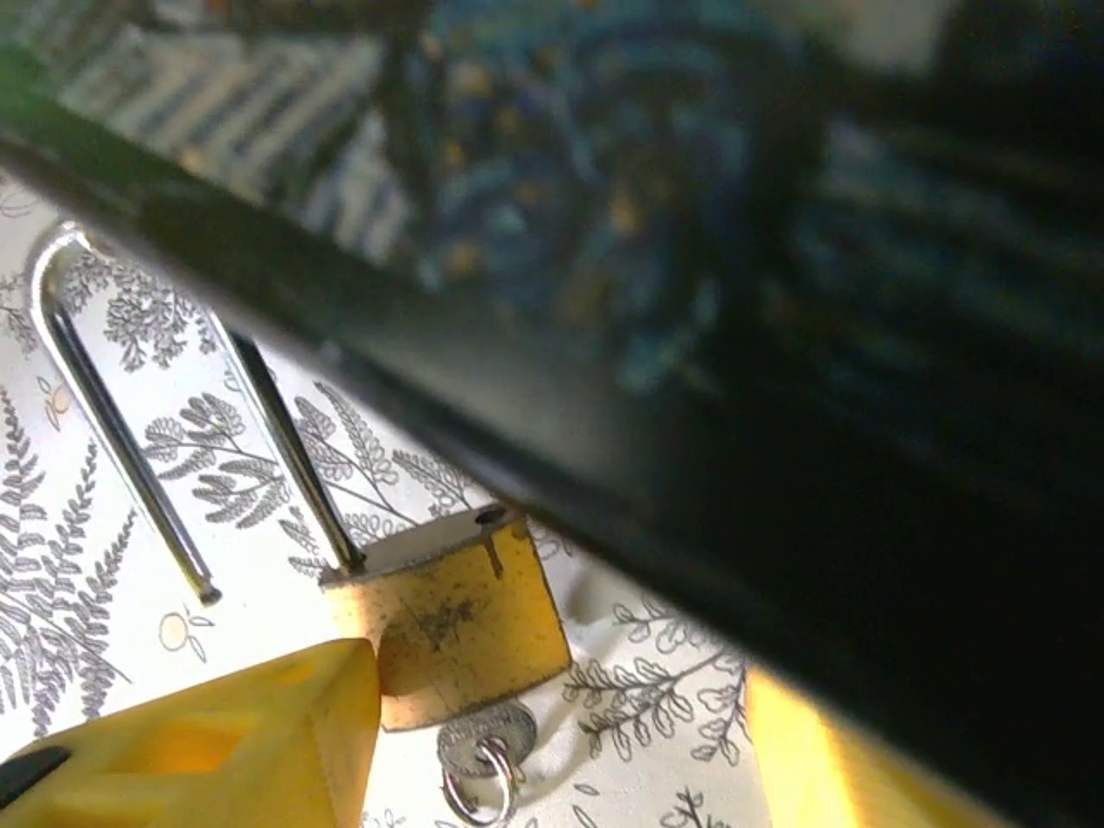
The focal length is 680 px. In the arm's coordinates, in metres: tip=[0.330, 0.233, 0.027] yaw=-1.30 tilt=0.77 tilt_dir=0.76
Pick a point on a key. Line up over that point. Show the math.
Key: at (473, 751)
Where the gripper would land: (579, 665)
Error right in the picture ~ -0.022 m
Error up in the picture ~ -0.016 m
Picture right, in the arm's axes = (cos(yaw), sin(yaw)) = (cos(-1.30), sin(-1.30)) = (0.267, -0.964)
Picture up, in the arm's axes = (-sin(yaw), cos(yaw)) = (0.964, 0.267)
Move = error right * picture right + error up * picture up = -0.022 * (0.267, -0.964) + (-0.016) * (0.964, 0.267) = (-0.021, 0.017) m
New position = tip + move = (0.330, 0.233) + (-0.021, 0.017) = (0.309, 0.250) m
Distance to move = sqrt((-0.021)**2 + 0.017**2) = 0.027 m
Lined up already (within 0.02 m)? 0.027 >= 0.02, so no
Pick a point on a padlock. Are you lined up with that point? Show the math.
Padlock: at (457, 613)
Where the gripper would land: (579, 665)
Error right in the picture ~ -0.011 m
Error up in the picture ~ 0.008 m
Picture right, in the arm's axes = (cos(yaw), sin(yaw)) = (cos(-1.30), sin(-1.30)) = (0.267, -0.964)
Picture up, in the arm's axes = (-sin(yaw), cos(yaw)) = (0.964, 0.267)
Move = error right * picture right + error up * picture up = -0.011 * (0.267, -0.964) + 0.008 * (0.964, 0.267) = (0.005, 0.013) m
New position = tip + move = (0.330, 0.233) + (0.005, 0.013) = (0.335, 0.246) m
Distance to move = sqrt(0.005**2 + 0.013**2) = 0.014 m
Lined up (within 0.02 m)? 0.014 < 0.02, so yes
